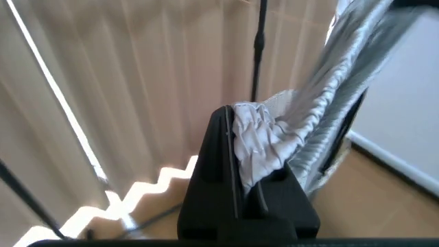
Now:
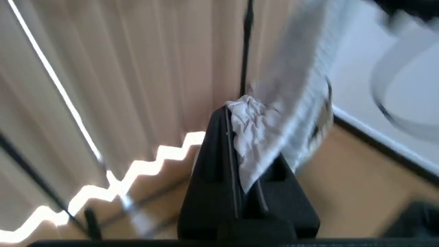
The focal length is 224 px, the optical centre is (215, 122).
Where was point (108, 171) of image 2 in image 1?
[110, 191]
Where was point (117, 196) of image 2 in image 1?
[118, 217]
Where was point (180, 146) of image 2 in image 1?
[184, 169]
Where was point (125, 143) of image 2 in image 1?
[129, 163]
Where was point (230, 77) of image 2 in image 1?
[239, 98]
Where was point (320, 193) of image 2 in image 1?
[334, 225]
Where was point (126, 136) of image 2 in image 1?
[130, 156]
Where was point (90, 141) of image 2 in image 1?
[93, 160]
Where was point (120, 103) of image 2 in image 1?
[125, 122]
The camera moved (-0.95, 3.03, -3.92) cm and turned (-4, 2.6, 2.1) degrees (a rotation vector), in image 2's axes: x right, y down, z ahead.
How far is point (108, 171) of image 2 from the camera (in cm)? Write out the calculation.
Match in image 1: (110, 191)
Lens distortion: small
With the camera's turn undone = (110, 191) rotated by (4, -2.6, -2.1) degrees = (102, 180)
Disparity in y = 180 - 171 = 9 px, too small to triangulate
Estimated depth ≈ 104.7 cm
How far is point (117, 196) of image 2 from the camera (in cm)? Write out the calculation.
Match in image 1: (118, 217)
Lens distortion: small
With the camera's turn undone = (118, 217) rotated by (4, -2.6, -2.1) degrees = (112, 204)
Disparity in y = 204 - 196 = 8 px, too small to triangulate
Estimated depth ≈ 109.9 cm
